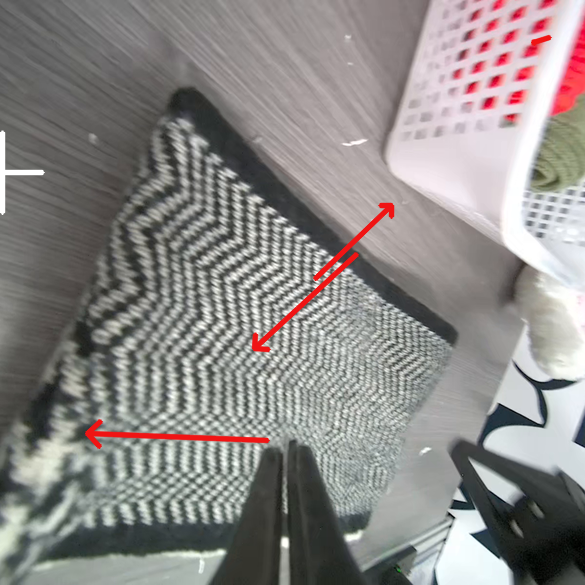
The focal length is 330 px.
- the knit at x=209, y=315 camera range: 17.8 centimeters
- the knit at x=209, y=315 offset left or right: 3.7 centimeters left
